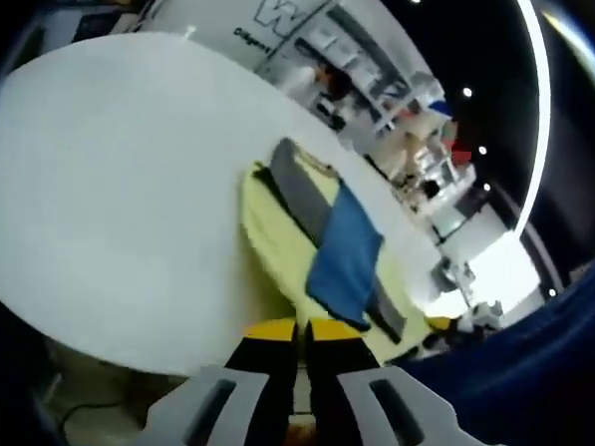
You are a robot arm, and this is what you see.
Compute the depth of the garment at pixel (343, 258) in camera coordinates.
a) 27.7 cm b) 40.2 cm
a
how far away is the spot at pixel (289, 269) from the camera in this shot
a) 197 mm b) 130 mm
a
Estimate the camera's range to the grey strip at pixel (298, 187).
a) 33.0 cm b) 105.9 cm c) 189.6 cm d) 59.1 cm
a
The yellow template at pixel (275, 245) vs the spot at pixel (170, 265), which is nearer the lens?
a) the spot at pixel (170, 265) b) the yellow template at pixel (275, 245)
a
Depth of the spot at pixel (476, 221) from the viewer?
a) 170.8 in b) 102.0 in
a
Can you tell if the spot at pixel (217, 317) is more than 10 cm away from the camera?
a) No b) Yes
b
